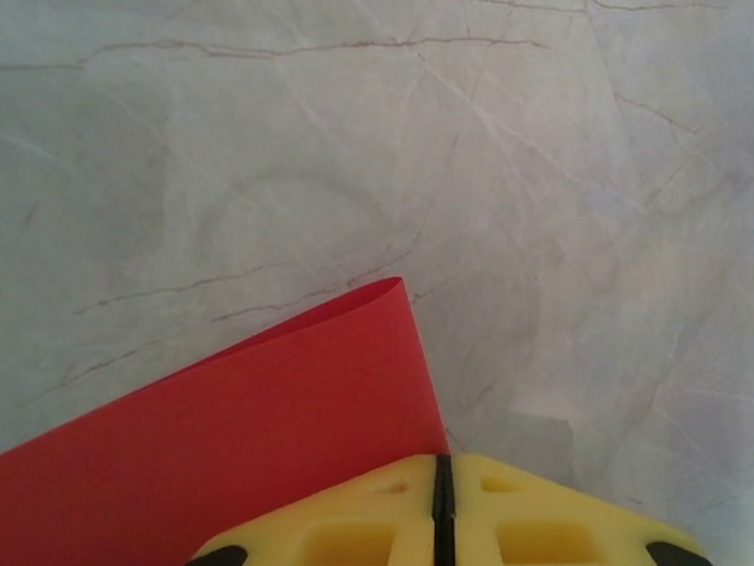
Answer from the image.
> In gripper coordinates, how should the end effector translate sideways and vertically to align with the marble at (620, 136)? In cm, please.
3 cm right and 5 cm up.
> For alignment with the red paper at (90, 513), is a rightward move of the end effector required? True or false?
False.
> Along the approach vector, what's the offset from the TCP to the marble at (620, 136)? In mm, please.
39 mm.
